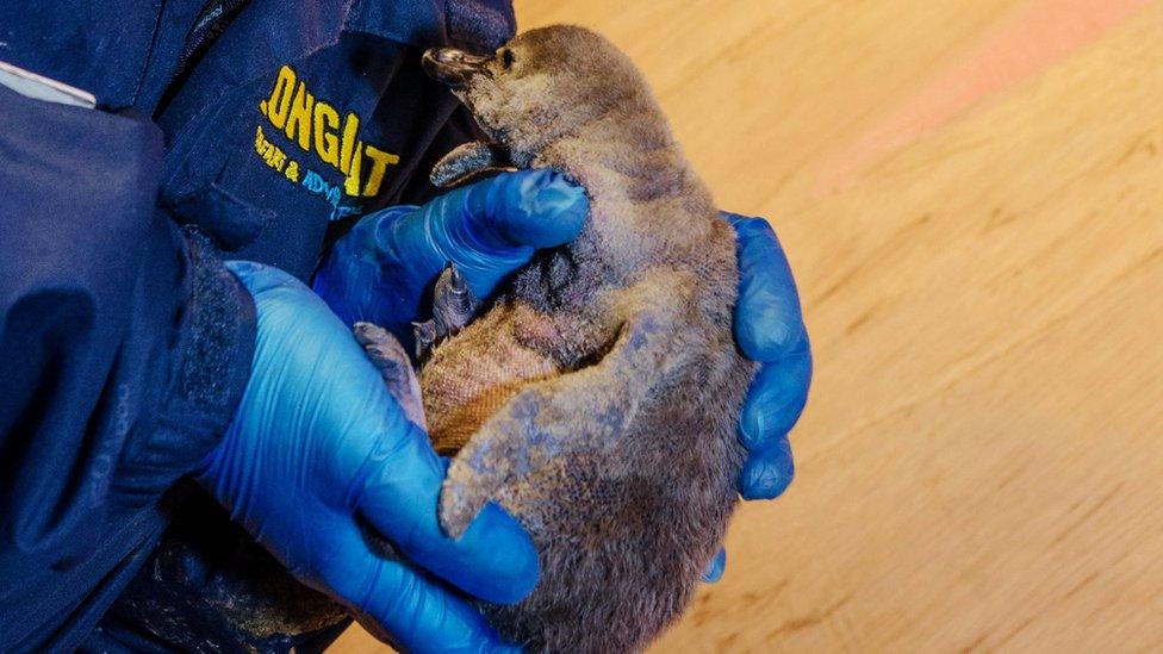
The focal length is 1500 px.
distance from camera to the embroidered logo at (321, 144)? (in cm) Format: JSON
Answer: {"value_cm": 47.1}
